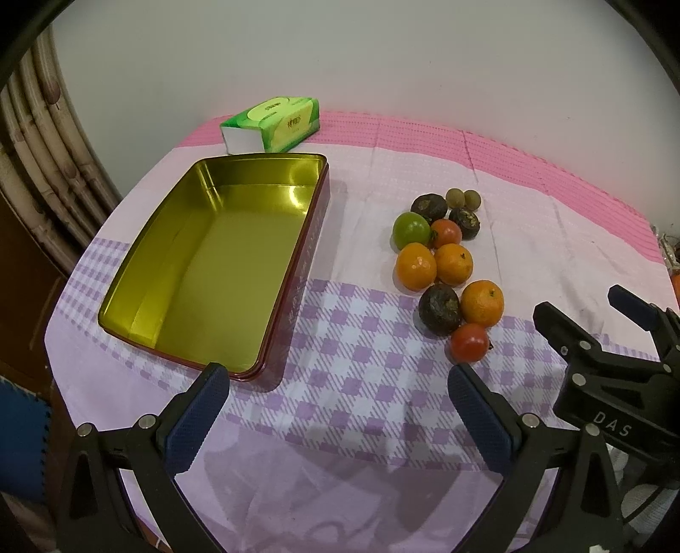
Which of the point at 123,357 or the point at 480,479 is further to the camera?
the point at 123,357

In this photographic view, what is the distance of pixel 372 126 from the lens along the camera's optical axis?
0.403m

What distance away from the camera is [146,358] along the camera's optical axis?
0.637 feet

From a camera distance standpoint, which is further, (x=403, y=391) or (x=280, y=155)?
(x=280, y=155)

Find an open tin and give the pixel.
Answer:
(213, 264)

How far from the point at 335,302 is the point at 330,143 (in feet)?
0.918

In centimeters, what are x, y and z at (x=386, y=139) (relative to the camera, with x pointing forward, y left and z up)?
(37.5, -7.8, 24.5)

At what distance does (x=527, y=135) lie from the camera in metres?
0.351

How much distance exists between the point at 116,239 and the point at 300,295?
0.314 m

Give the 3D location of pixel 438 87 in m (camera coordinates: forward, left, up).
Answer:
(0.347, -0.182, 0.368)

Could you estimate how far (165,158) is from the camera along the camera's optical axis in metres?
0.394

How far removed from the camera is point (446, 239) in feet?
0.766

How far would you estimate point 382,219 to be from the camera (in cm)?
27.4

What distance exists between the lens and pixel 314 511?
13.6cm

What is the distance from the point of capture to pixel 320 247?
0.840 ft

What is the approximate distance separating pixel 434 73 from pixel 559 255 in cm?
37.0

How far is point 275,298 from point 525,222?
32.2 cm

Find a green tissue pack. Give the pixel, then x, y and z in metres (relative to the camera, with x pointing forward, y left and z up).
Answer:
(272,123), at (0.300, 0.091, 0.226)

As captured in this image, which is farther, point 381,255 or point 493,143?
point 493,143

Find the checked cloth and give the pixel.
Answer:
[361,383]
